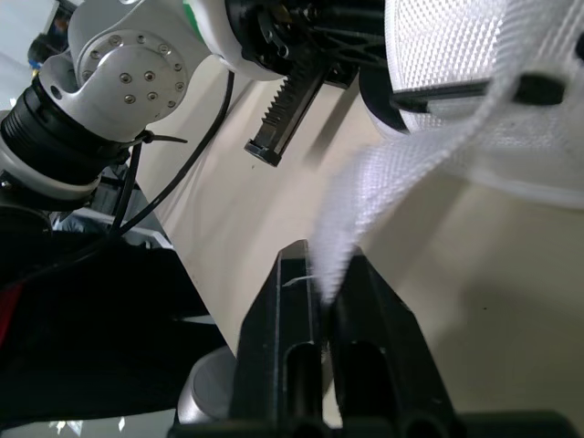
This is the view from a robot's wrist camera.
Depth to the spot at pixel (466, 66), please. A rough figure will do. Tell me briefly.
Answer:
About 7 centimetres from the camera.
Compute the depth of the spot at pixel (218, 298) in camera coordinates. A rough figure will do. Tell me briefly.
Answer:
Estimated at 20 centimetres.
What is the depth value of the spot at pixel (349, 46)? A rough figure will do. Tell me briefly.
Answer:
Roughly 12 centimetres from the viewpoint.
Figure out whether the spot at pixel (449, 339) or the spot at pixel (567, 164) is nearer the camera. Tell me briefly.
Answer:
It's the spot at pixel (567, 164).
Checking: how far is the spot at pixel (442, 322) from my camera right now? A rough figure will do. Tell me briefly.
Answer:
About 11 centimetres from the camera.
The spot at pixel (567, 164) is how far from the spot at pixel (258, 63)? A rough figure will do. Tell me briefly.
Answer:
Close to 11 centimetres.
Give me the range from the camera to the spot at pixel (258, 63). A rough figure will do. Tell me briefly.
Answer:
Its depth is about 14 centimetres.
